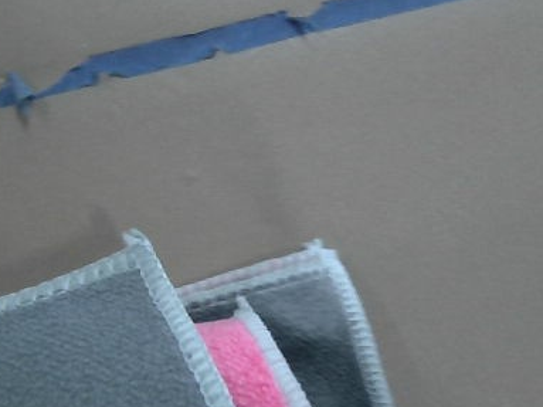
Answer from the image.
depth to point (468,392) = 8.3 in
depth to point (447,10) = 9.2 in
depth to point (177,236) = 8.3 in
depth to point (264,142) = 8.6 in
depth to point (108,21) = 8.7 in
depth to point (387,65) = 9.0 in
